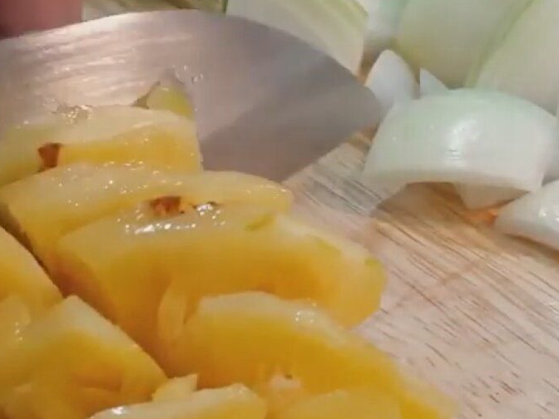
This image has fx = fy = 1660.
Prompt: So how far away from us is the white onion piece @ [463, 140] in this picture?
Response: 30.1 cm

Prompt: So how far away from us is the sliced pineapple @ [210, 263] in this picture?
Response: 23.9 cm

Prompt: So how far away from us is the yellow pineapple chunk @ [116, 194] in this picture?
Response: 24.8 cm

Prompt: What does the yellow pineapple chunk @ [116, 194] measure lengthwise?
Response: 4.3 cm

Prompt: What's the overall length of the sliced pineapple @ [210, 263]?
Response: 4.6 cm

